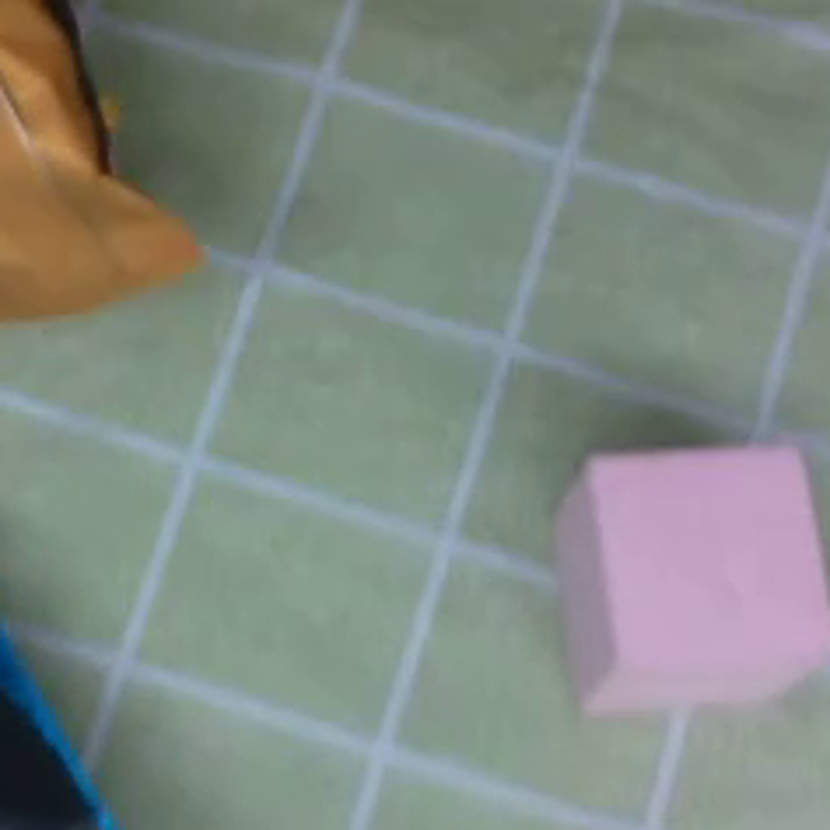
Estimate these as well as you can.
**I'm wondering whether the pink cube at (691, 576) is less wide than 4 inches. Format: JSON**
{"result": true}

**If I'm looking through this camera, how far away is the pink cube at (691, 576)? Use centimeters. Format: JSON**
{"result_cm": 35.2}

